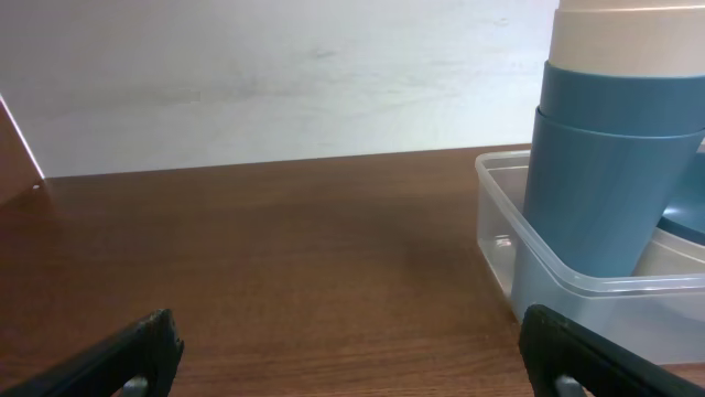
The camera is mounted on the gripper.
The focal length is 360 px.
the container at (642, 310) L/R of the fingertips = right
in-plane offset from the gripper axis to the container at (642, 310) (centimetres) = right by 17.8 / down by 8.4
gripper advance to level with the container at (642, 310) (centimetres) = 9.5
